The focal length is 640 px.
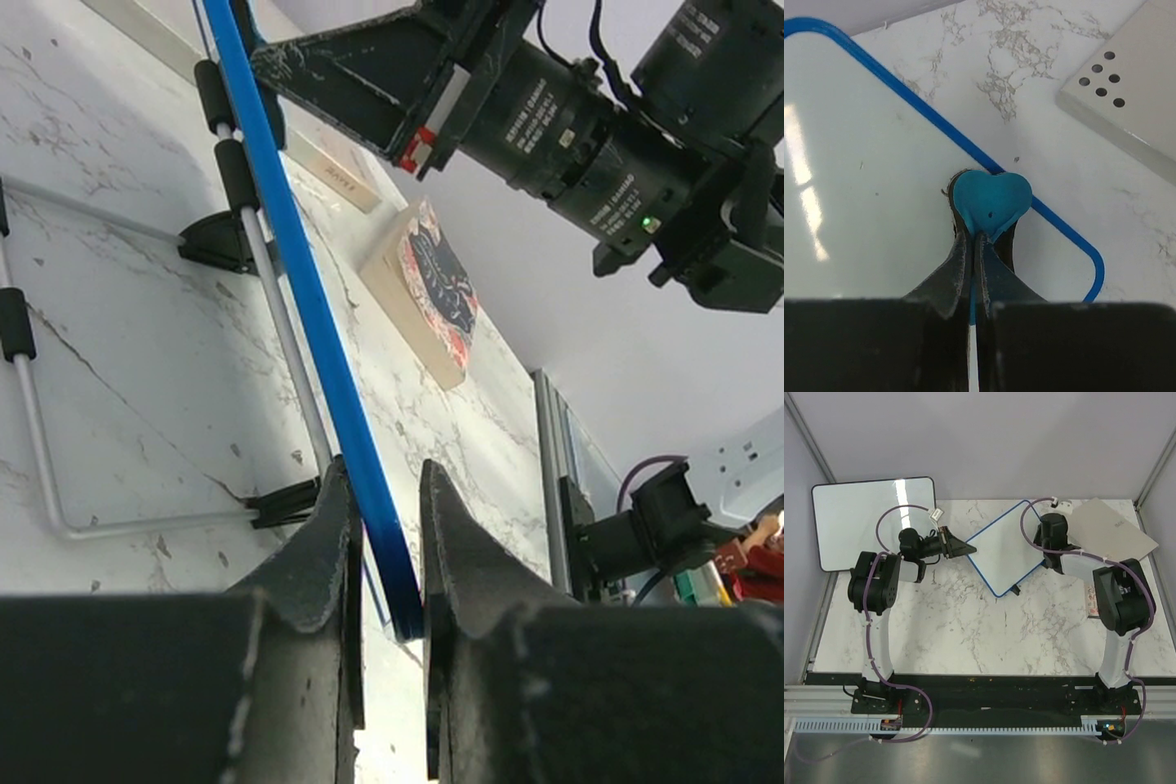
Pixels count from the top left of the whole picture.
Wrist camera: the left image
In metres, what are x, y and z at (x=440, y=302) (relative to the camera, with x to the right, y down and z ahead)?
(0.044, -0.081, 0.586)

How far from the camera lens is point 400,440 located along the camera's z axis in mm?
456

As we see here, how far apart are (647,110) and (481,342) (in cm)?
44.3

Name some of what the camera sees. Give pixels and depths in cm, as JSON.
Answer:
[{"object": "small patterned card", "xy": [428, 291], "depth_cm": 56.8}]

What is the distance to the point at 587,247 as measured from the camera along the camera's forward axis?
0.790 meters

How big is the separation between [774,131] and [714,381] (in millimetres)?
682

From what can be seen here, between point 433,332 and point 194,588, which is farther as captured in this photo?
point 433,332

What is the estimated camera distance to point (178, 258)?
0.340 m

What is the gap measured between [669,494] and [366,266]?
35.1cm

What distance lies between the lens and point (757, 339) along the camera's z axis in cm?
83.9

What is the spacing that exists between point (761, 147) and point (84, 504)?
32.0 centimetres

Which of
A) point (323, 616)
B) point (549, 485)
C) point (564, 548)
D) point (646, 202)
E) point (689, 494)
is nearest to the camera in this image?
point (323, 616)

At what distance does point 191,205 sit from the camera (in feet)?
1.217

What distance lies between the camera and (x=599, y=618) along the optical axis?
34 mm

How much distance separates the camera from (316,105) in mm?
300

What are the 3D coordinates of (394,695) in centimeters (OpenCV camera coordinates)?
(0.1, 15.4, 32.4)

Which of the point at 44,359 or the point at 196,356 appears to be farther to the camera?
the point at 196,356

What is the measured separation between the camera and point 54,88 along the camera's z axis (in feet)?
1.042
